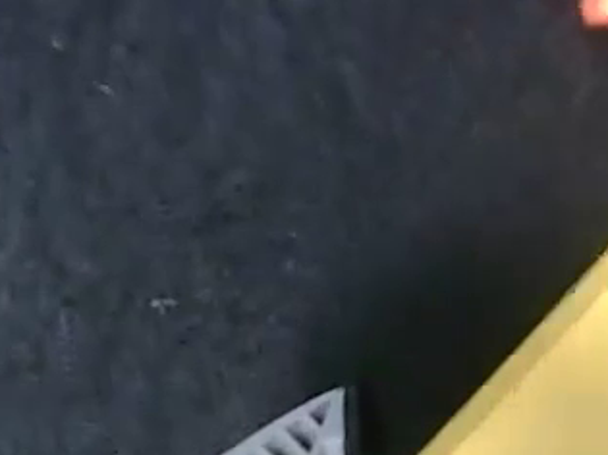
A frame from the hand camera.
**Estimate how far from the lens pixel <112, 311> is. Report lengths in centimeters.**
11.0cm.

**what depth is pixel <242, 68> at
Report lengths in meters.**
0.100m.

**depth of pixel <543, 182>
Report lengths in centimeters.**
10.1cm.

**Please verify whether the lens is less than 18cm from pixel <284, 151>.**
Yep.

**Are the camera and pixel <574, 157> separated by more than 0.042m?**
Yep.

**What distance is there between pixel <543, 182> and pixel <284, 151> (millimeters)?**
30mm.

